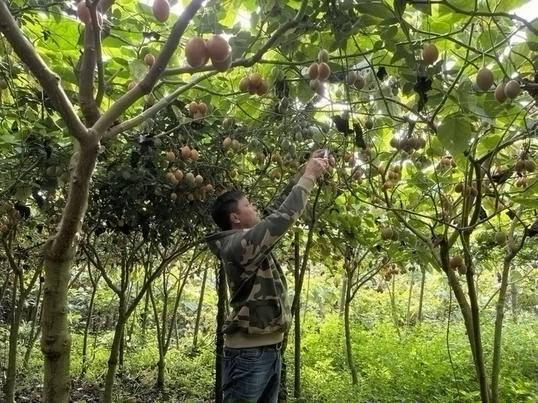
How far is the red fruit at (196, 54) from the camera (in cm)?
105.3
